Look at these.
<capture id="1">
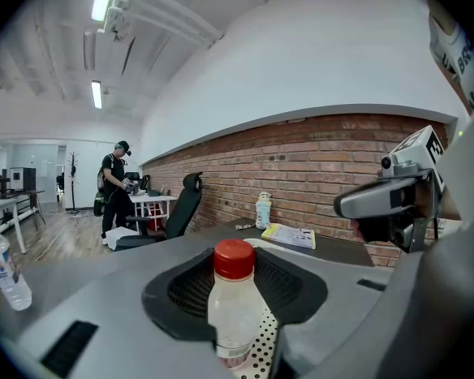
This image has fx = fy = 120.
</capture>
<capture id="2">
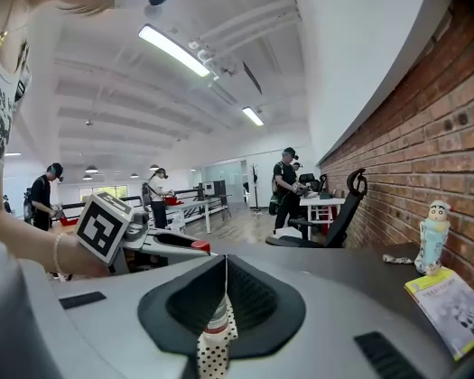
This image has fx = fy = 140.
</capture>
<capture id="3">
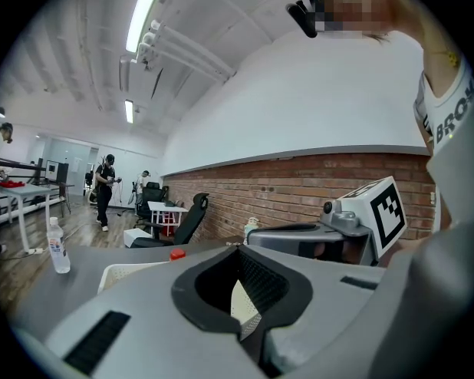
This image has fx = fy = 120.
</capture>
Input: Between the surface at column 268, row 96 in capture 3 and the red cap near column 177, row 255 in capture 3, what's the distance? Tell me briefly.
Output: Roughly 115.2 centimeters.
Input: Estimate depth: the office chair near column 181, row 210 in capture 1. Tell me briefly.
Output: Depth: 97.5 centimeters.
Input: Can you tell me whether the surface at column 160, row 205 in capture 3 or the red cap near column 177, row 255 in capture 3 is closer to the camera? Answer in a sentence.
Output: That's the red cap near column 177, row 255 in capture 3.
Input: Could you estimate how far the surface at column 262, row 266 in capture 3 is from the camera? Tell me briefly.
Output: 7.1 centimeters from the camera.
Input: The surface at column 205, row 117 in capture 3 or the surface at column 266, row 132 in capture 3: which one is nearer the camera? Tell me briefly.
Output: the surface at column 266, row 132 in capture 3
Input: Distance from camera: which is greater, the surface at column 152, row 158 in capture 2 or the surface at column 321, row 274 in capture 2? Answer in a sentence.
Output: That's the surface at column 152, row 158 in capture 2.
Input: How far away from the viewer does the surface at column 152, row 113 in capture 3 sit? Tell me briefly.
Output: Looks like 264.3 centimeters.
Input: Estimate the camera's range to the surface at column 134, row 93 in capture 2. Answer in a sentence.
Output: I'd say 243.1 centimeters.
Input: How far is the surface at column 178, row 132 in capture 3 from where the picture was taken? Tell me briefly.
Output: About 279.0 centimeters from the camera.
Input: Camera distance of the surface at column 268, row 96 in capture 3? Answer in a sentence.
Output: The surface at column 268, row 96 in capture 3 sits about 79.9 centimeters away.
